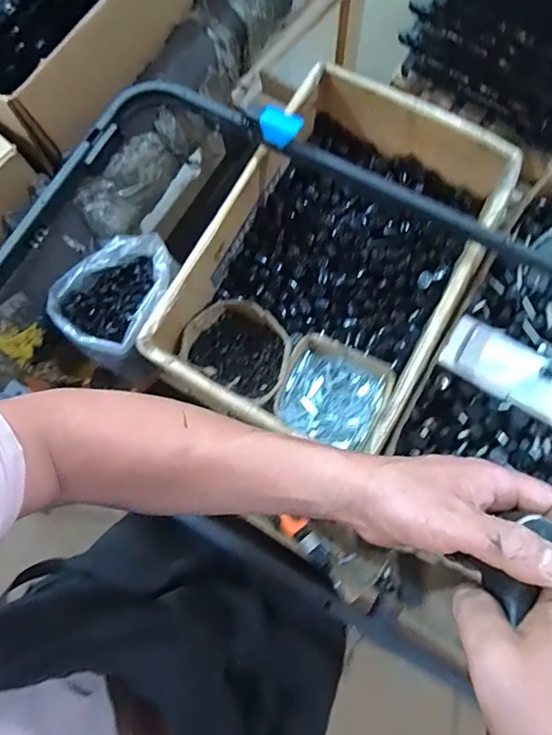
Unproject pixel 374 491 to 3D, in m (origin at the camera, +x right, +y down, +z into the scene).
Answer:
(0.067, 0.082, 0.321)

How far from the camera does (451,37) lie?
55.07 inches

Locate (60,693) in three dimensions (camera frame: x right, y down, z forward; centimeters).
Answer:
(-12.1, 18.3, 28.4)

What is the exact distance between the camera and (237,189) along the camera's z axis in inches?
26.32

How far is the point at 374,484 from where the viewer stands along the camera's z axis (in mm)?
323

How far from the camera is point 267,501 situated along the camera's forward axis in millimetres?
358

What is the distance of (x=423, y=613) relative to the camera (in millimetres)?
725

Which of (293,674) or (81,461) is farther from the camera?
(293,674)

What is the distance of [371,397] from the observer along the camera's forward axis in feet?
2.389

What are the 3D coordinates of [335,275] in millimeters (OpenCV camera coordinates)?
(98, -150, 751)

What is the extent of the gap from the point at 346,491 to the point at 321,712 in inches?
20.73

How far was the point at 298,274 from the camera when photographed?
77.8cm

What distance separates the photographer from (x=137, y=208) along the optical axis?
70.9 centimetres

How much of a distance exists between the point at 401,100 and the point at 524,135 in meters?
1.010

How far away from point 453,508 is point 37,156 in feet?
2.436

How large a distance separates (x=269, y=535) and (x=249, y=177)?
1.768 feet

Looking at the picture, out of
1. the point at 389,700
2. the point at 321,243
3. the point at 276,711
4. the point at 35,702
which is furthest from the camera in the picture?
the point at 389,700

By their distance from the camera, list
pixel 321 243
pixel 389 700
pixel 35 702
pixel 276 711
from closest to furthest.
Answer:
pixel 35 702, pixel 276 711, pixel 321 243, pixel 389 700

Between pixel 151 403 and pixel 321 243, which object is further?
pixel 321 243

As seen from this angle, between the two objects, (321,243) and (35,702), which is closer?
(35,702)

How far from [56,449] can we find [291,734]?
44.4 centimetres

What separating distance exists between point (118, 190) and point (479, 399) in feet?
2.029

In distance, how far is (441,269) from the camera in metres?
0.734
